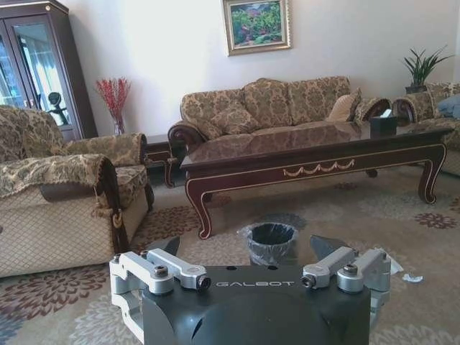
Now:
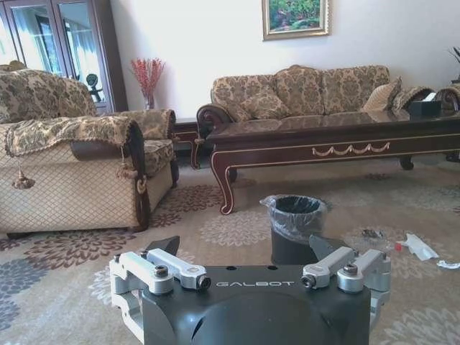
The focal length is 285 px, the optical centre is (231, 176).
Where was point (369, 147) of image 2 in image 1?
[336, 165]
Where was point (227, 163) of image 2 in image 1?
[202, 190]
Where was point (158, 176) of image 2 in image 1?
[133, 204]
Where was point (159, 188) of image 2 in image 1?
[135, 216]
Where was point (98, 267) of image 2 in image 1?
[78, 311]
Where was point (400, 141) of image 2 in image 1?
[363, 158]
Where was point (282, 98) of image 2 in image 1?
[251, 111]
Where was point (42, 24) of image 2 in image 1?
out of view
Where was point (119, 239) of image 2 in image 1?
[98, 276]
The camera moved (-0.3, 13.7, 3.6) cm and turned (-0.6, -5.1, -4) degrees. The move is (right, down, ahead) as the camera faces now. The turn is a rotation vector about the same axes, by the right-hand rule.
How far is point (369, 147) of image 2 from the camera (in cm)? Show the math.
Same point in image 1: (336, 165)
Lens distortion: small
Without the rotation = (336, 165) rotated by (0.6, 5.1, 4) degrees = (367, 170)
Disparity in y = 170 - 147 = 23 px
Pixels from centre = 170 - 176 = -6 px
Depth = (focal length · move down - pixels from centre · move ahead) / disparity = (285 · 13.7 - (-6) · 3.6) / 23 = (3904.5 - (-21.6)) / 23 = 3926.1 / 23 = 170.7 cm
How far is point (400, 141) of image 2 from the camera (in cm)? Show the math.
Same point in image 1: (363, 158)
Lens distortion: small
Without the rotation = (363, 158) rotated by (0.6, 5.1, 4) degrees = (396, 165)
Disparity in y = 165 - 141 = 24 px
Pixels from centre = 165 - 176 = -11 px
Depth = (focal length · move down - pixels from centre · move ahead) / disparity = (285 · 13.7 - (-11) · 3.6) / 24 = (3904.5 - (-39.6)) / 24 = 3944.1 / 24 = 164.3 cm
